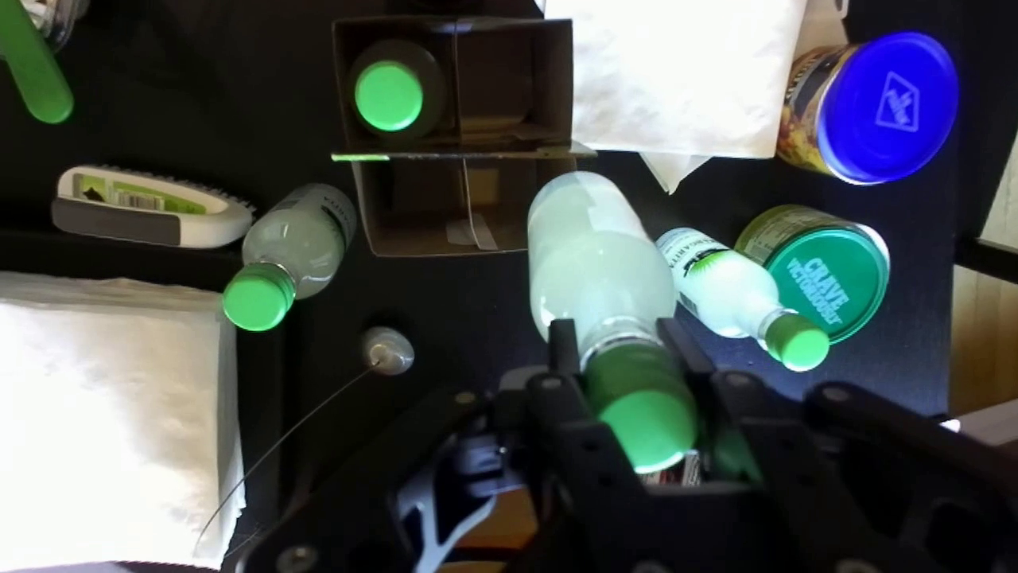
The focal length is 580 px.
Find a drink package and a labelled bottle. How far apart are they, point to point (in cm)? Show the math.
Drink package: pixel (510, 83), depth ≈ 38.1 cm
Labelled bottle: pixel (720, 289), depth ≈ 34.7 cm
Gap in the image plane ≈ 18.4 cm
Depth gap = 38.1 - 34.7 = 3.4 cm
Straight-line distance = √(gap in the image plane² + depth gap²) = √(18.4² + 3.4²) = 18.7 cm
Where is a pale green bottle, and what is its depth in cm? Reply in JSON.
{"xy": [600, 263], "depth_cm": 17.8}
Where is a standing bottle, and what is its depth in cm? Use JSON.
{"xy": [301, 238], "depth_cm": 29.9}
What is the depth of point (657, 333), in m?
0.167
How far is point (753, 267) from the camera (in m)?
0.350
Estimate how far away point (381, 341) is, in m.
0.409
